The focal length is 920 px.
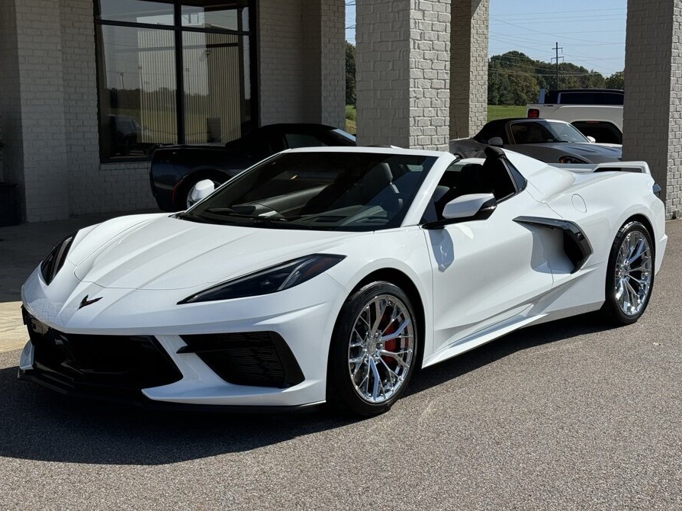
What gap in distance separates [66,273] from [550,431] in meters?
2.62

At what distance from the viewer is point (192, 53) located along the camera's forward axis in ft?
52.1

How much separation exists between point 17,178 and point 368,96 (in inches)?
238

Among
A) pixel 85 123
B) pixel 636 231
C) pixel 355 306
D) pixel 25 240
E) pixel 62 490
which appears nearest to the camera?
pixel 62 490

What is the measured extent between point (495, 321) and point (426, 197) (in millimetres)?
912

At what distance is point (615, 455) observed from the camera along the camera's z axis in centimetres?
422

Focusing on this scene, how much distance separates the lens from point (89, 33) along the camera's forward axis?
45.6ft

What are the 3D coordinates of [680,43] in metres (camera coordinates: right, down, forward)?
(5.06, -3.15, 13.78)

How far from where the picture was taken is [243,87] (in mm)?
16834

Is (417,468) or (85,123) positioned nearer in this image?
(417,468)

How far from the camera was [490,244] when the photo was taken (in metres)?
5.49

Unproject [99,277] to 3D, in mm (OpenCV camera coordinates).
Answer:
(-1225, 114, 4683)

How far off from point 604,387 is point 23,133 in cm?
974

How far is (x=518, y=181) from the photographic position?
19.9ft

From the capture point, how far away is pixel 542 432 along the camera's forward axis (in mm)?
4532

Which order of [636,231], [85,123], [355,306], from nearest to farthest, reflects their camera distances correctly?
1. [355,306]
2. [636,231]
3. [85,123]

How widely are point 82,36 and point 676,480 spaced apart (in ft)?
39.4

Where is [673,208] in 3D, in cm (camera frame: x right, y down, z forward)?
(505, -71, 1403)

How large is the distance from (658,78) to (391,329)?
1047cm

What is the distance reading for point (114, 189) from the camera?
47.1 feet

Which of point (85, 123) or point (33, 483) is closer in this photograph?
point (33, 483)

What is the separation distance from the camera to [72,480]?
394cm

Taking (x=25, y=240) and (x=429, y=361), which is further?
(x=25, y=240)
